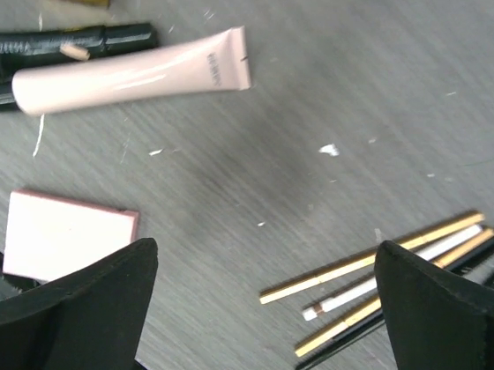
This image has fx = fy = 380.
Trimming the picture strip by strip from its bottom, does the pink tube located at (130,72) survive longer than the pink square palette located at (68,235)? yes
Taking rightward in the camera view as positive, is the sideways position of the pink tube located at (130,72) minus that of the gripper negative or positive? negative
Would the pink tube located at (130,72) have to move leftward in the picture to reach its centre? no
